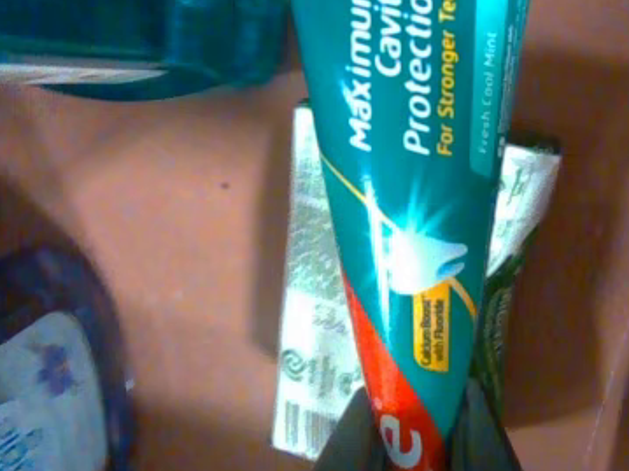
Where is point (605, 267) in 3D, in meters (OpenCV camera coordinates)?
(0.074, 0.008, 0.136)

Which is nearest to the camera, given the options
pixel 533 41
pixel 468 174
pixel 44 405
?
pixel 468 174

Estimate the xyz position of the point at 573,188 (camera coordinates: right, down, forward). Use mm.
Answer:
(65, -12, 135)

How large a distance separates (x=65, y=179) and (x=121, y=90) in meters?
0.060

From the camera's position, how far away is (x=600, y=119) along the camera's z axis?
129 mm

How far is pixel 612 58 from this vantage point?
0.125m

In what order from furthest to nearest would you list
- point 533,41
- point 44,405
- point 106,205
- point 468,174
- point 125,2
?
point 106,205 > point 44,405 > point 533,41 > point 125,2 > point 468,174

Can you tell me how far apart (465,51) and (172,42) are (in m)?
0.070

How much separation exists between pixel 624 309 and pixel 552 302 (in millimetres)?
18

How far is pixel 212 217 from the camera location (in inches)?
6.73

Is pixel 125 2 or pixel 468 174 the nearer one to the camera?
pixel 468 174

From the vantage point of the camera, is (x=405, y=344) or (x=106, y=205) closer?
(x=405, y=344)

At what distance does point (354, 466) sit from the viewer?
68 mm

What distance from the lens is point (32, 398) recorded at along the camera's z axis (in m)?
0.152

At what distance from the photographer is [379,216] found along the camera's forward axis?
68 mm

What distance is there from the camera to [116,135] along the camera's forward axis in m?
0.175

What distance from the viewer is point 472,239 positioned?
6.8 centimetres

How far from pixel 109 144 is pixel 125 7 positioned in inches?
3.21

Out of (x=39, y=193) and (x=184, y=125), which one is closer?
(x=184, y=125)

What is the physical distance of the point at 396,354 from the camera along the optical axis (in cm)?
7.2

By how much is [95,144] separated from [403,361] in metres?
0.137

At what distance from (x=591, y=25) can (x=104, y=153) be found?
0.459 ft

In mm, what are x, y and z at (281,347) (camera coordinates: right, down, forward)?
(-7, 27, 141)
